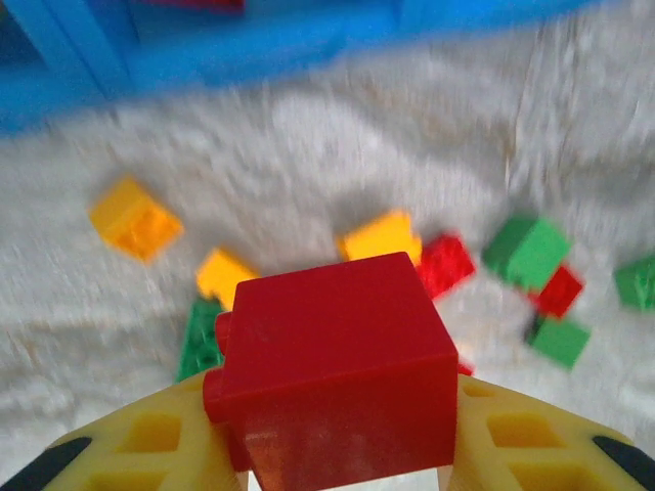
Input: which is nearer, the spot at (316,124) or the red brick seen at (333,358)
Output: It's the red brick seen at (333,358).
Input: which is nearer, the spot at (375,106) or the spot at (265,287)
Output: It's the spot at (265,287).
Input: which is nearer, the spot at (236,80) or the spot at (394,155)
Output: It's the spot at (236,80).
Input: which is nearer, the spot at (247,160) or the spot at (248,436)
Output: It's the spot at (248,436).
